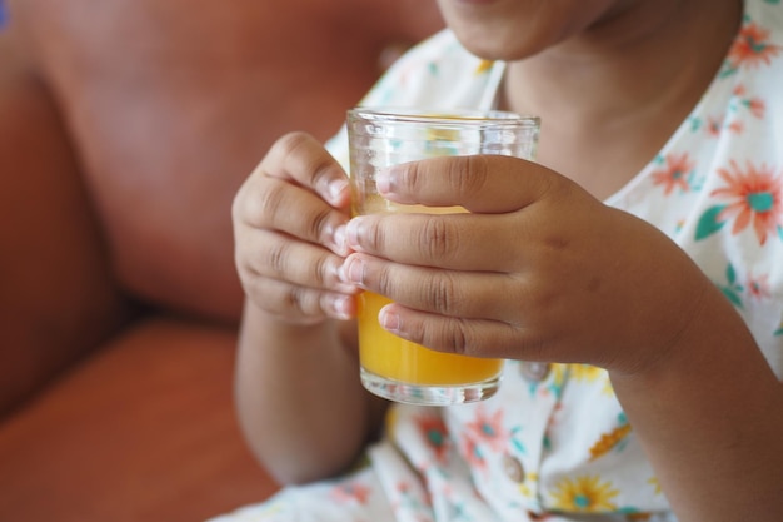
> teleop here, will the clear glass @ [410, 145] fit between the pads at 4.5cm open? Return a boolean.
False
> Looking at this photo, what's the depth of the clear glass @ [410, 145]?
45.8cm.
> how long is the clear glass @ [410, 145]
9.8cm.
